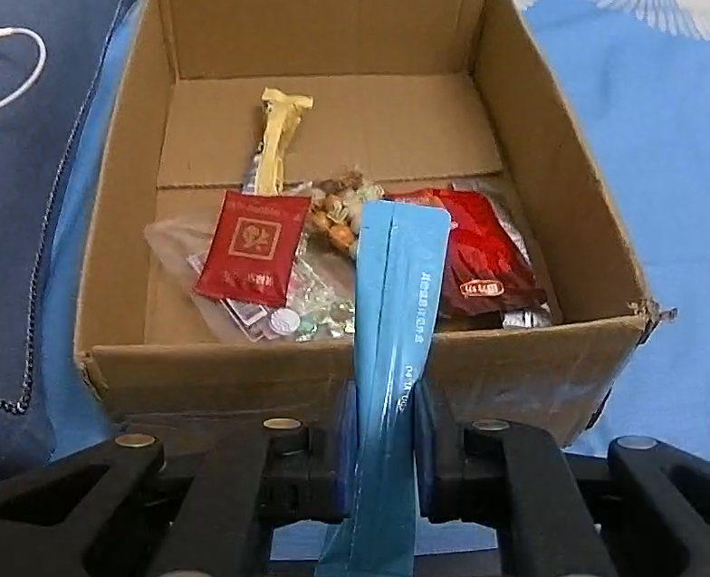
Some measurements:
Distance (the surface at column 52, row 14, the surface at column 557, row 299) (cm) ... 44.0
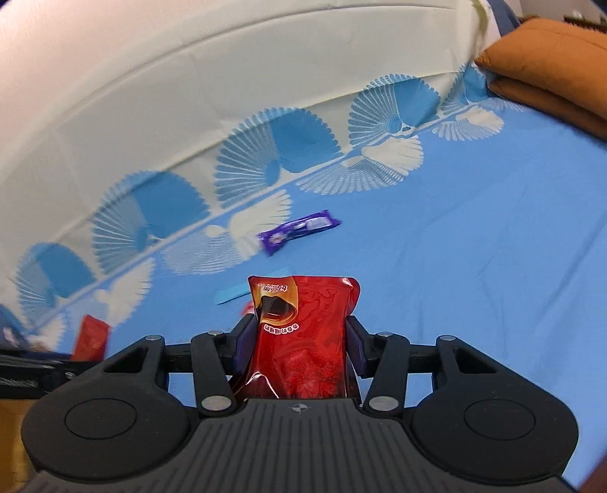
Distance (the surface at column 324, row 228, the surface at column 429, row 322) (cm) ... 21.3
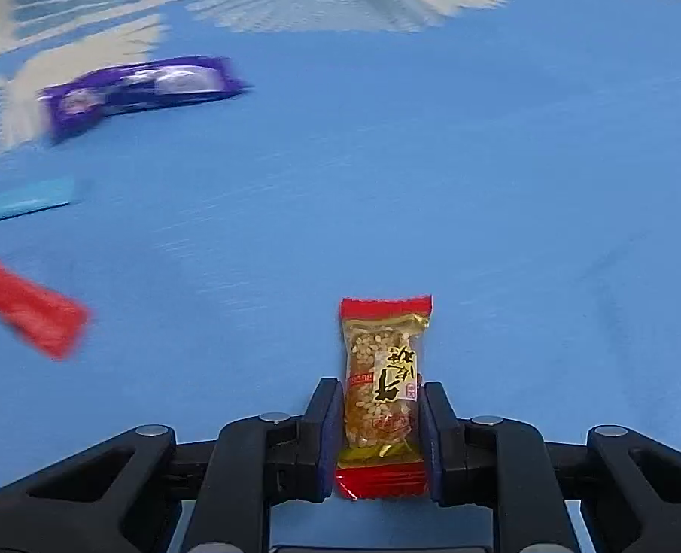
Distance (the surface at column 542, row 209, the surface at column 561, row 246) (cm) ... 2.2
